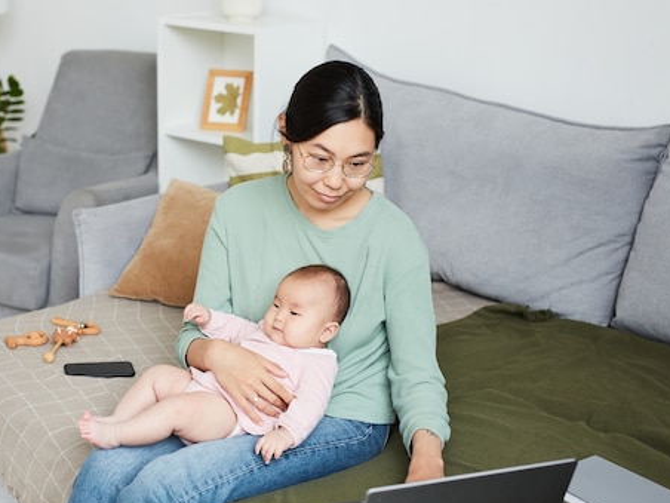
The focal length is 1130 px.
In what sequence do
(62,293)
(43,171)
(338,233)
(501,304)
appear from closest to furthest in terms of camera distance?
(338,233)
(501,304)
(62,293)
(43,171)

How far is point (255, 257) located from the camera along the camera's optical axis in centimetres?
198

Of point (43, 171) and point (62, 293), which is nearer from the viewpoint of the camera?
point (62, 293)

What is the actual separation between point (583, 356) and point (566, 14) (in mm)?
912

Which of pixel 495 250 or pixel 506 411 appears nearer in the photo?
pixel 506 411

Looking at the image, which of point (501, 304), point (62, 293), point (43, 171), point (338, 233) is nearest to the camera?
point (338, 233)

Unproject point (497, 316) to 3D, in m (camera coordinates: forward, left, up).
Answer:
(2.52, -0.36, -0.14)

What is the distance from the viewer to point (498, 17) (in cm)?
288

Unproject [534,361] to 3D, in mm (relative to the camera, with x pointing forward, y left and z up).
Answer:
(2281, -400, -220)

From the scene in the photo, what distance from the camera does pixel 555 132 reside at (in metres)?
2.58

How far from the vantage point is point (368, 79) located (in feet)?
6.05

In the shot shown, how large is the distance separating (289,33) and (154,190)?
0.61m

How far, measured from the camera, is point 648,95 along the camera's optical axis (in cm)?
265

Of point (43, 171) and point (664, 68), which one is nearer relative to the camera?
point (664, 68)

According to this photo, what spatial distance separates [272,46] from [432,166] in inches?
26.9

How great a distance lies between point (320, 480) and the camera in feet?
5.92

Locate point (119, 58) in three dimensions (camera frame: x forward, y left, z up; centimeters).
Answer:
(365, 70, 63)

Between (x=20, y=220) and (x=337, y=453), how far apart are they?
199cm

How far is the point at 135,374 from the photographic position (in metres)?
2.22

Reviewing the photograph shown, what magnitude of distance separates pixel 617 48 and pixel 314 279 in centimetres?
122

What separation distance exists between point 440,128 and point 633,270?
60cm

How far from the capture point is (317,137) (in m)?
1.80

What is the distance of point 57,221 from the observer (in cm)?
300
